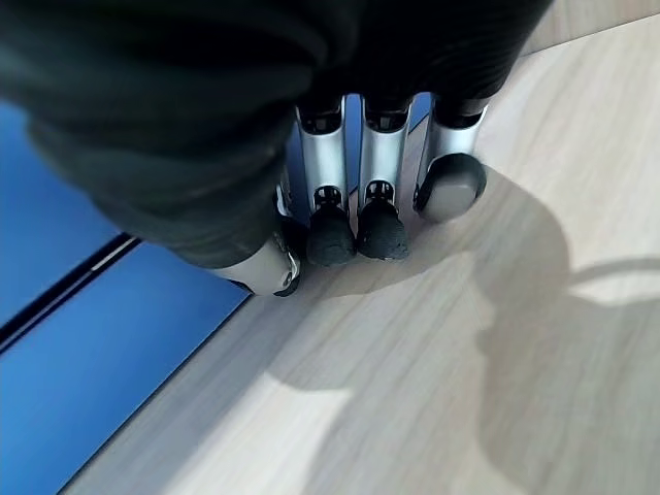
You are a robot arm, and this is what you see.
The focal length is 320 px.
What distance is the point at x=469, y=452 from the camera at?
Answer:
about 86mm
Is the point at x=488, y=311 or the point at x=99, y=458 the nearer one?
Answer:
the point at x=488, y=311
What's the distance from my viewpoint to the point at x=345, y=463?
Answer:
about 86mm
in the picture how much farther away the point at x=549, y=257 is than the point at x=219, y=167
Answer:
about 46mm
How far apart are the point at x=345, y=463 and the point at x=99, y=458 in real space, point to point?
Answer:
about 100mm
From where this photo was taken, how far away is the point at x=494, y=455?
Answer:
about 83mm
What's the straight distance from the point at x=469, y=452 over to the point at x=494, y=455?
Answer:
about 6mm
